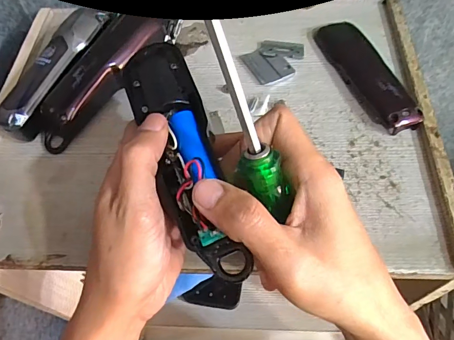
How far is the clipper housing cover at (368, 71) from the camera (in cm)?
34.8
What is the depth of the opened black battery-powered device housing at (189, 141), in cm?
23.5
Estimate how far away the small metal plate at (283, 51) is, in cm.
38.4
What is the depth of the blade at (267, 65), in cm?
36.7
